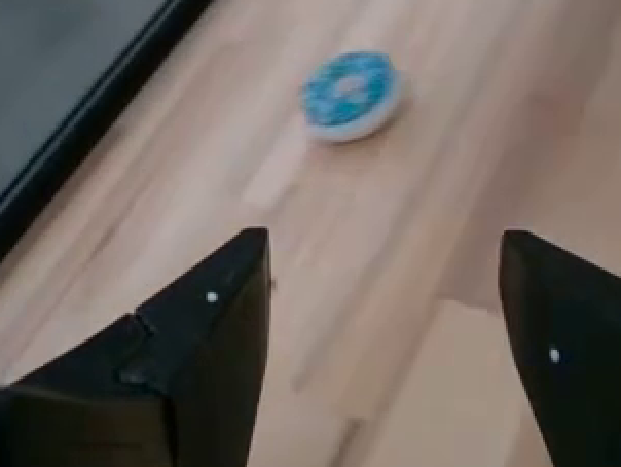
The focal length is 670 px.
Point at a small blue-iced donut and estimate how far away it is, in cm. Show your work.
Position in the image: (352, 89)
Edges: (303, 96), (399, 96)
Apparent span = 399 - 303 = 96 px
Actual span ≈ 4.6 cm
Distance = focal length · actual span / apparent span = 670 · 4.6 / 96 = 32.1 cm
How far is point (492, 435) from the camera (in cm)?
19.8
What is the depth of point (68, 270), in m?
0.332
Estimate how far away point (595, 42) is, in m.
0.284
